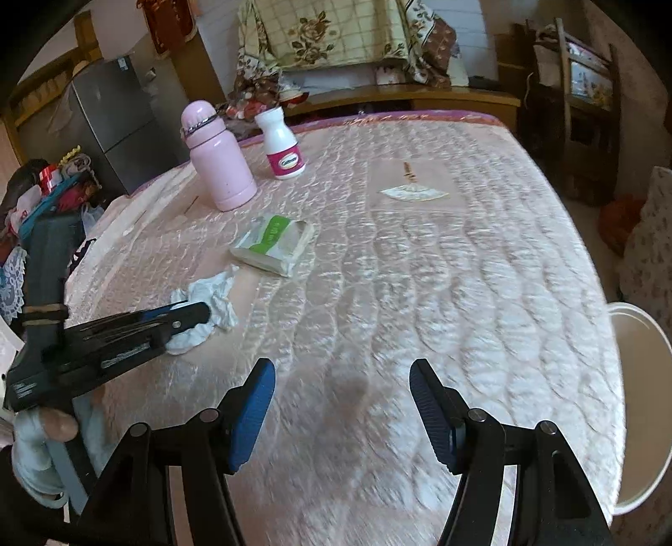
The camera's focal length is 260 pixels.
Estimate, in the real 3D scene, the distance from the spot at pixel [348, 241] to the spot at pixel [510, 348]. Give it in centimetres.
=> 15.9 centimetres.
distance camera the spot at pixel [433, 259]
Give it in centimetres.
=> 19.2 centimetres.
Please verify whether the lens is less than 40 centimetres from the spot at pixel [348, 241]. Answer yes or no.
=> Yes.
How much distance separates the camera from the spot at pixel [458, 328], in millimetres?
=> 153 millimetres.
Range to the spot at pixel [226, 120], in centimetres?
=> 117.1 centimetres.
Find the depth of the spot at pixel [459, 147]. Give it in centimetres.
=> 31.5 centimetres.
